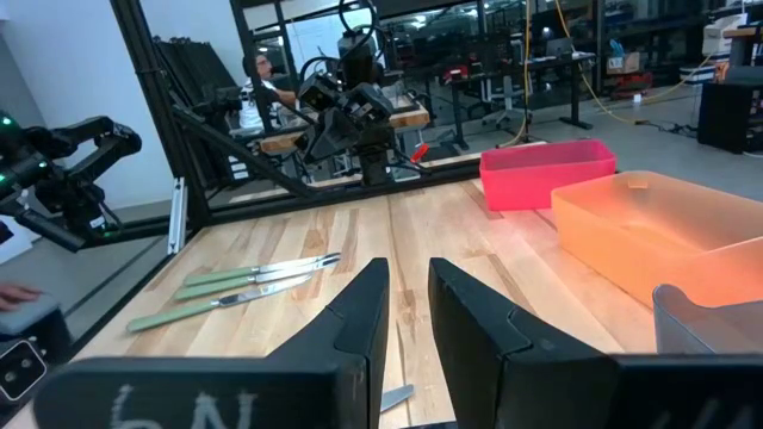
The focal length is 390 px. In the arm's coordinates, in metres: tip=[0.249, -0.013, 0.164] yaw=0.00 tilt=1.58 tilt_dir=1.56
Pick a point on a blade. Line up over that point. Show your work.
Blade: at (274, 287)
Where the gripper would land: below the picture
Gap right in the picture ≈ -0.174 m
Gap up in the picture ≈ 0.337 m
Picture right, in the arm's axes = (cos(yaw), sin(yaw)) = (cos(0.00), sin(0.00)) = (1.000, 0.000)
Picture up, in the arm's axes = (-sin(yaw), cos(yaw)) = (0.000, 1.000)
Move = gap right × picture right + gap up × picture up = -0.174 × (1.000, 0.000) + 0.337 × (0.000, 1.000) = (-0.174, 0.337) m
Target = tip + move = (0.249, -0.013) + (-0.174, 0.337) = (0.075, 0.324) m
Length of the move = √((-0.174)² + 0.337²) = 0.379 m
Lined up before moving (within 0.02 m)? 0.379 ≥ 0.02, so no
